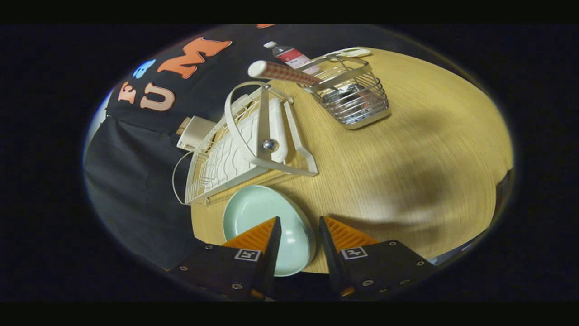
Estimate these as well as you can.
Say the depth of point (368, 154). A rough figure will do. around 18 cm
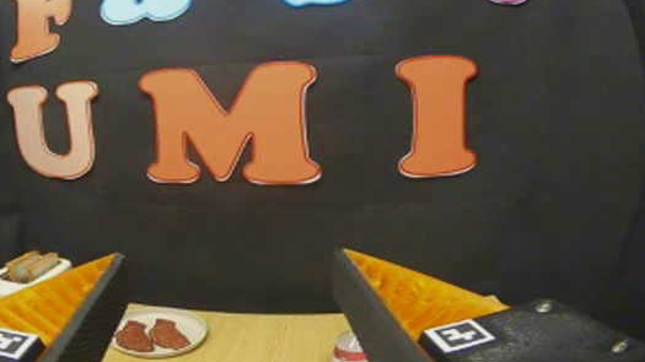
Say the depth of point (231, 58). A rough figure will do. around 69 cm
